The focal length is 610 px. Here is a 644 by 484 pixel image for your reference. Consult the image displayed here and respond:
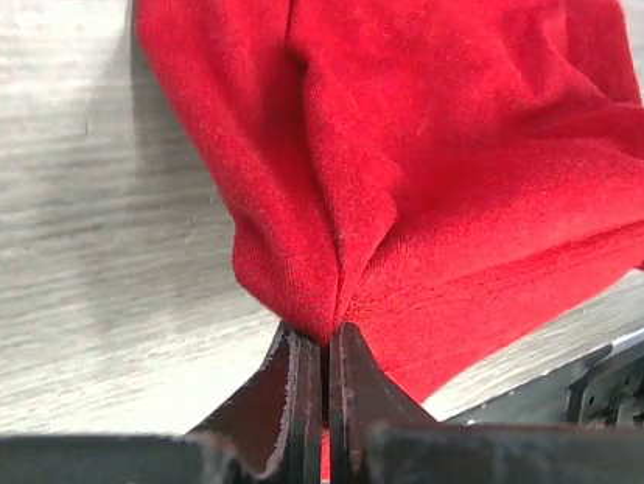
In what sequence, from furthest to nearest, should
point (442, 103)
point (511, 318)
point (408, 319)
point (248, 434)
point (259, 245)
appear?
point (442, 103) > point (511, 318) > point (408, 319) > point (259, 245) > point (248, 434)

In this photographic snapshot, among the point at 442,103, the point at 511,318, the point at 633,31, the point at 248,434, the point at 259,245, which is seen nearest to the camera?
the point at 248,434

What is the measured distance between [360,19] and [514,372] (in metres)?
0.204

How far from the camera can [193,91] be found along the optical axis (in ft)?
0.540

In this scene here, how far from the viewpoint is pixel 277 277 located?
0.136 metres

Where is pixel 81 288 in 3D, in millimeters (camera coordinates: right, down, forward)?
(-69, 14, 177)

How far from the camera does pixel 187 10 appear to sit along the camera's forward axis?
0.169 m

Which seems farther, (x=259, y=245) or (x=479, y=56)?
(x=479, y=56)

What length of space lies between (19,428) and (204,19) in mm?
128

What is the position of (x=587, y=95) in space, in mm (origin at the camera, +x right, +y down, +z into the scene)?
(101, -56, 232)

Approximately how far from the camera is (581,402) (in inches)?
14.01

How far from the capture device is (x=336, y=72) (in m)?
0.197

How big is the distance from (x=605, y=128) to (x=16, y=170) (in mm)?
184

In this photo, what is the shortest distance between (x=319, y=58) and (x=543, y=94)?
9.1 cm

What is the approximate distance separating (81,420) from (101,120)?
0.091 meters

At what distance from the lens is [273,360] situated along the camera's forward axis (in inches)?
4.50

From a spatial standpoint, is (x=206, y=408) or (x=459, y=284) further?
(x=206, y=408)

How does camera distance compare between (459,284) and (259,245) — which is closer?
(259,245)

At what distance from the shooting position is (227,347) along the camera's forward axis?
0.692ft

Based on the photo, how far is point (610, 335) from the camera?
373mm

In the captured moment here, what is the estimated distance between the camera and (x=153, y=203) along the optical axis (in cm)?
18.4

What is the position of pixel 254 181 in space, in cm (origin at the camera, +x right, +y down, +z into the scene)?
(-1.7, -1.5, 15.1)

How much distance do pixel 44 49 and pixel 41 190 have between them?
0.119ft
